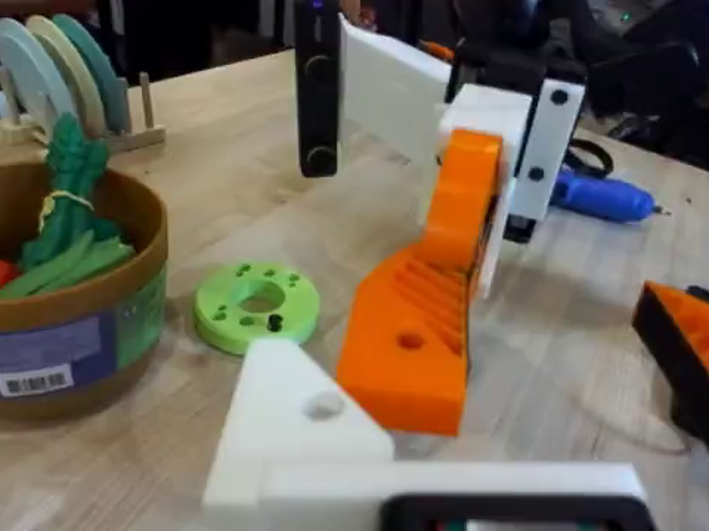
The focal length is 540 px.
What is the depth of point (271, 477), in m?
0.093
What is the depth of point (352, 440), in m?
0.104
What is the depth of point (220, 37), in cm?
246.4
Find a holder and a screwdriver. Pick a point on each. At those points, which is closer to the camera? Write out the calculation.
Holder: pixel (291, 421), depth ~ 10.9 cm
Screwdriver: pixel (596, 195), depth ~ 61.4 cm
Depths: 10.9 < 61.4
Closer to the camera: holder
